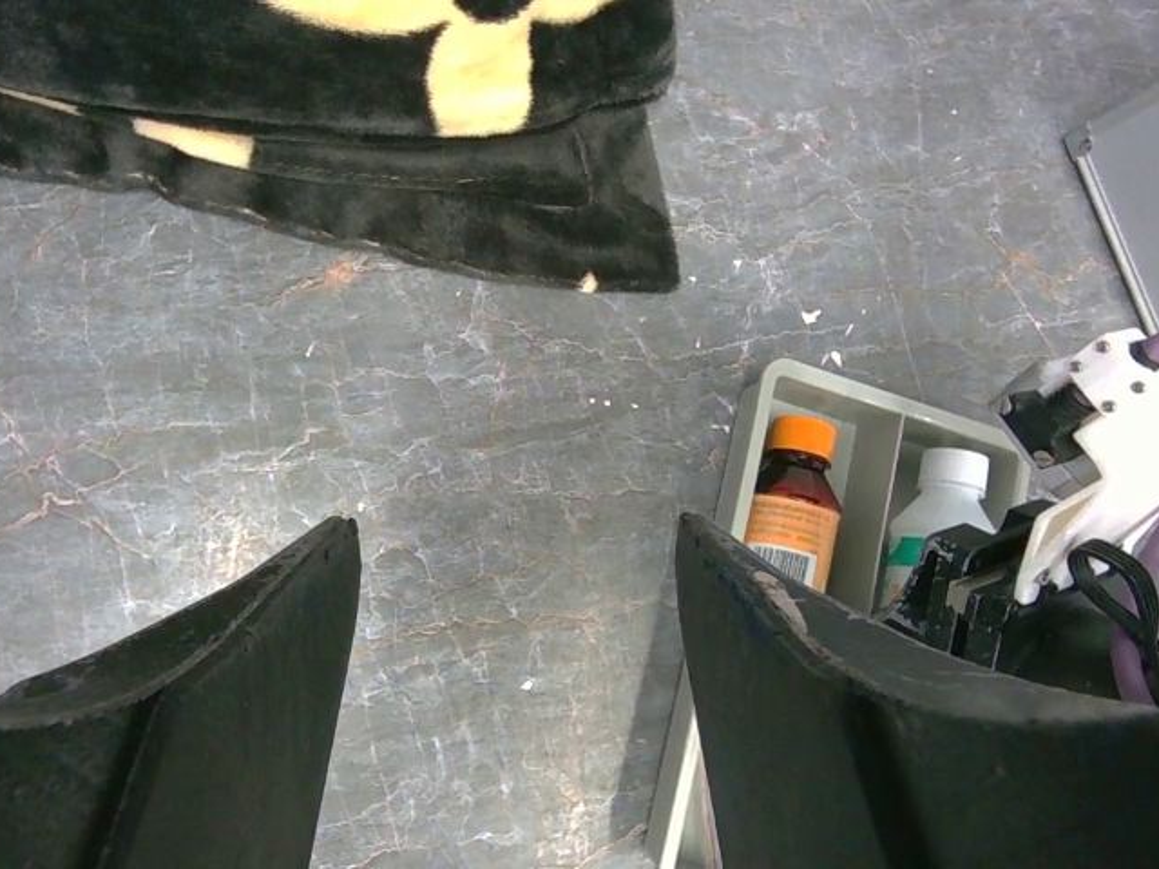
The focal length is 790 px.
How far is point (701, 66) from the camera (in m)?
0.399
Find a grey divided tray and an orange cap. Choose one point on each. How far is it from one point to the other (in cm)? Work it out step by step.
Grey divided tray: at (893, 426), depth ≈ 36.5 cm
Orange cap: at (803, 433), depth ≈ 34.4 cm
Gap in the image plane ≈ 5.0 cm
Depth gap = 36.5 - 34.4 = 2.1 cm
Total distance = √(gap in the image plane² + depth gap²) = √(5.0² + 2.1²) = 5.4 cm
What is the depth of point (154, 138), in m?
0.319
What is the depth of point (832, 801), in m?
0.074
